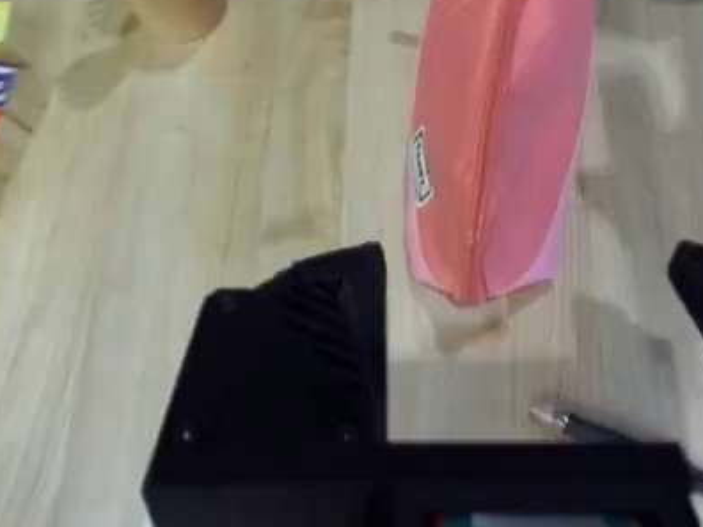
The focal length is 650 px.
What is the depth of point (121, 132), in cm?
39.8
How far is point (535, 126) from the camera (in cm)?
30.1
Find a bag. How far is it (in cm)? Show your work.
Location: (512, 18)
Endpoints: (415, 96), (584, 93)
Size in the image = √((584 − 415)² + (96 − 93)²) = 169 px
Real size ≈ 8.6 cm
Depth = focal length × real size ÷ size in the image = 650 × 8.6 ÷ 169 = 33.1 cm
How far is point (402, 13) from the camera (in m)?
0.409
